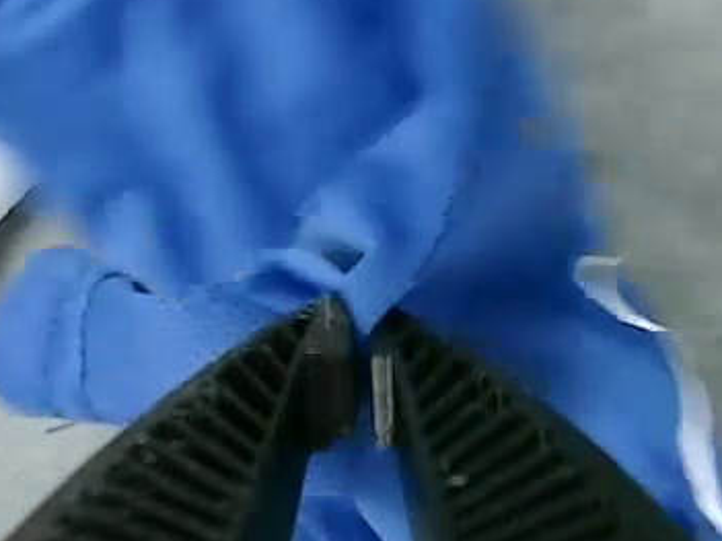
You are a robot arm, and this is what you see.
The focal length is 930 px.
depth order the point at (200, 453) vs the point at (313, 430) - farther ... the point at (313, 430)
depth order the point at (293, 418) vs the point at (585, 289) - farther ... the point at (585, 289)
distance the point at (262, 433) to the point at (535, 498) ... 3.1 centimetres
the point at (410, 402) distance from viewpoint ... 11.1 centimetres
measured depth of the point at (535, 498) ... 9.4 centimetres
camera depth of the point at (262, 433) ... 10.7 centimetres
